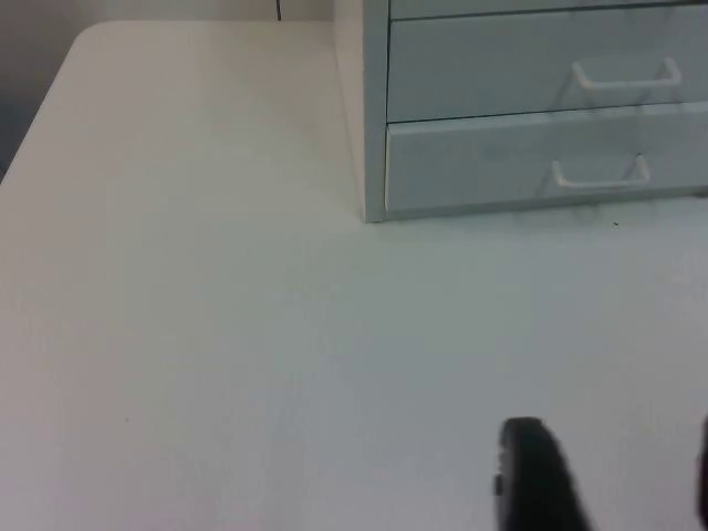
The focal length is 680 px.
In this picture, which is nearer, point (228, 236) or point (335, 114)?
point (228, 236)

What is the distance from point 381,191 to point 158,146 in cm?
22.0

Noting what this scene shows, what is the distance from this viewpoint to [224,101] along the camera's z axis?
2.140ft

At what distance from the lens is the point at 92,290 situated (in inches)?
19.72

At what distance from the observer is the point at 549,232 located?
0.536 m

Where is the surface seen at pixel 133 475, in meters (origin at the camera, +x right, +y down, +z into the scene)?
(-0.135, 0.118, 0.409)

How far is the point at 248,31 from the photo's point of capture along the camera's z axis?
2.401 ft

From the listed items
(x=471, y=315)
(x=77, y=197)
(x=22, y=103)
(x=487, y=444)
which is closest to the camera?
(x=487, y=444)

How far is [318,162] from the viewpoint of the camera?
1.947 feet

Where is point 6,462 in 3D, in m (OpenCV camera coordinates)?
(-0.213, 0.112, 0.413)

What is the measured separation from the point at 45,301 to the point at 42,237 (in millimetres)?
67

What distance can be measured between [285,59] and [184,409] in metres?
0.406

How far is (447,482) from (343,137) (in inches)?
13.10

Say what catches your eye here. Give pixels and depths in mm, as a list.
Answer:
- cabinet (374,112): 463 mm
- lowest handle (601,184): 525 mm

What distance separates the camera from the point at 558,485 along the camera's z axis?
96 millimetres

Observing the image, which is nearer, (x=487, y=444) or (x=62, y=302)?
(x=487, y=444)

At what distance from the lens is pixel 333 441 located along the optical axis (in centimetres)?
42.2

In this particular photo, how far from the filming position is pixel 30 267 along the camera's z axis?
0.515 m
